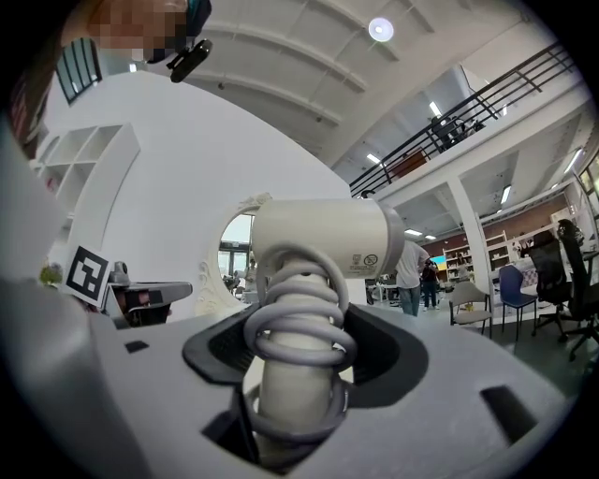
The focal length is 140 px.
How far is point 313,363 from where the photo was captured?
2.31 inches

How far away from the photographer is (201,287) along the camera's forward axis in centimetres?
58.0

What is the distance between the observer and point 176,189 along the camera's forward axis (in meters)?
0.64

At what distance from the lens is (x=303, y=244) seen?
0.313ft

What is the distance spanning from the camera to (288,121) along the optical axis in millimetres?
3928

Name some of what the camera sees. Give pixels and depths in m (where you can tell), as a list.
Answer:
- hair dryer (322,246): 0.101 m
- cord coils (298,322)

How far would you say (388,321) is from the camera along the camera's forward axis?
63mm

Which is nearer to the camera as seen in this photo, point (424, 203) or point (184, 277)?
point (184, 277)

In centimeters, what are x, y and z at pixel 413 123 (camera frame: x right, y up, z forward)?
(333.5, 330.7, 283.7)

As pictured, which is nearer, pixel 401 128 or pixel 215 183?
pixel 215 183

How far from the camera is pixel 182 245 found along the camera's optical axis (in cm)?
59.8

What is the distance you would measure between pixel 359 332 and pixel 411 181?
3.12 m

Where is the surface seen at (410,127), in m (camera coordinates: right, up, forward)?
(3.332, 3.247, 3.007)

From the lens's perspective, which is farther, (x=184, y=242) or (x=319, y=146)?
(x=319, y=146)

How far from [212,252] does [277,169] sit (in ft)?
2.45

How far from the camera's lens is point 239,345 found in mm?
70

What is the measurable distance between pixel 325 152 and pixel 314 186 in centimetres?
459.3

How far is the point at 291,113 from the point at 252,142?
13.510 feet
